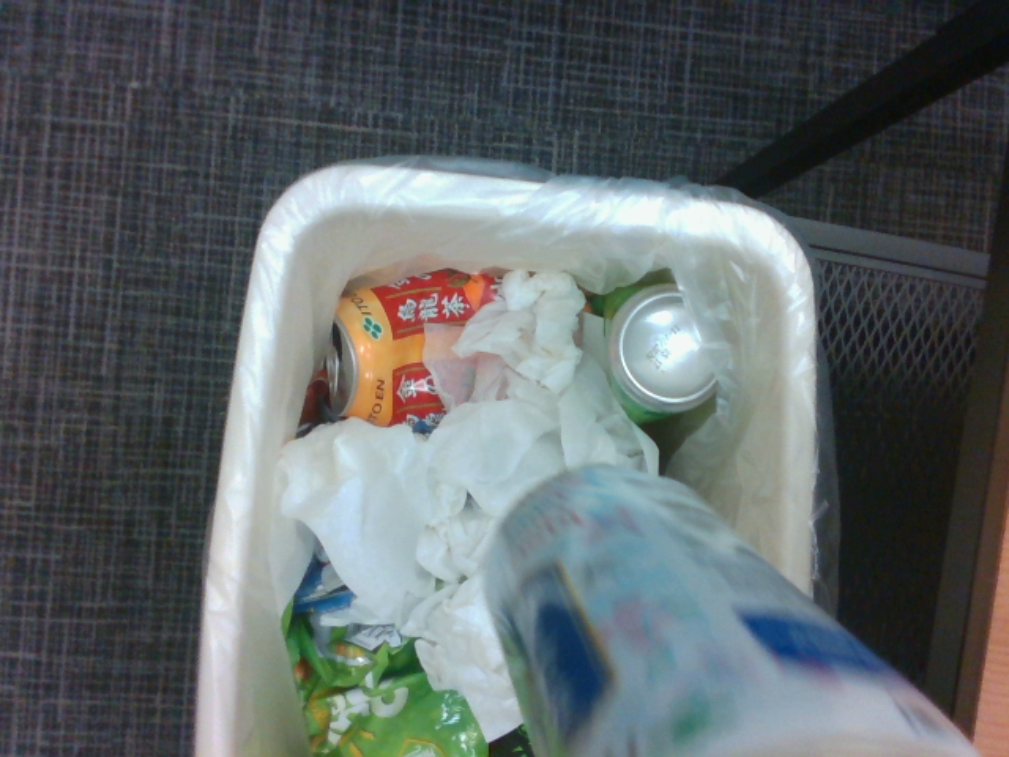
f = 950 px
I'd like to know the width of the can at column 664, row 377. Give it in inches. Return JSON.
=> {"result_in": 1.7}
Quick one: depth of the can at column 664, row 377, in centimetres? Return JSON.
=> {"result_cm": 43.1}
